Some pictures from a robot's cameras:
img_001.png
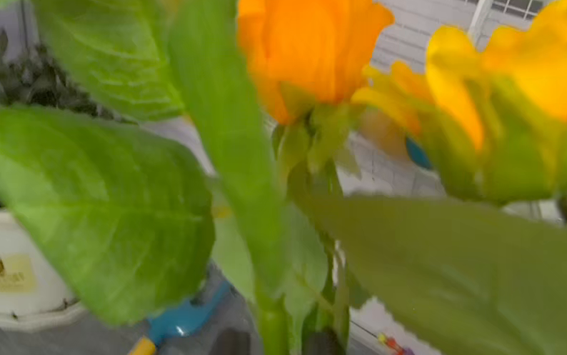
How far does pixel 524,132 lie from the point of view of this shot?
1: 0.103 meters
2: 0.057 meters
1
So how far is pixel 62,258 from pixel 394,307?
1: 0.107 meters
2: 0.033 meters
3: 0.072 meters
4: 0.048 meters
3
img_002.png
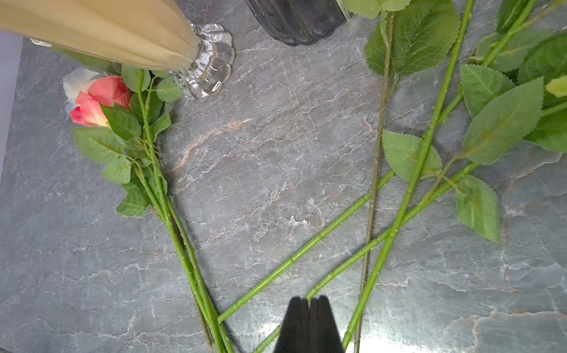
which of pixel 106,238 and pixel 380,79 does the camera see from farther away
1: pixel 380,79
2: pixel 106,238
2
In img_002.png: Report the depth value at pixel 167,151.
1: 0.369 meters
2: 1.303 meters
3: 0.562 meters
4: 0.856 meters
1
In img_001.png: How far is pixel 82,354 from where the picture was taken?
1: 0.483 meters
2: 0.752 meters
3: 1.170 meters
1
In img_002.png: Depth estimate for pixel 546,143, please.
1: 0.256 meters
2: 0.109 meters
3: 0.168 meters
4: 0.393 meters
3
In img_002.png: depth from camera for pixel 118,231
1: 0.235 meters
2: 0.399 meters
2
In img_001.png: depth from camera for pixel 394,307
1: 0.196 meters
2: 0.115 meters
2
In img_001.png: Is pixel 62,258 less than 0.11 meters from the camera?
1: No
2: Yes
2
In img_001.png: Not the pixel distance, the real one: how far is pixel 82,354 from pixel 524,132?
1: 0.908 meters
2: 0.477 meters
2
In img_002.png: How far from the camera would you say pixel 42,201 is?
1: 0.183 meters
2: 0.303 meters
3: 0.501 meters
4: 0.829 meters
3
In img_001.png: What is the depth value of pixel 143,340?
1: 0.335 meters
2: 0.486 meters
2
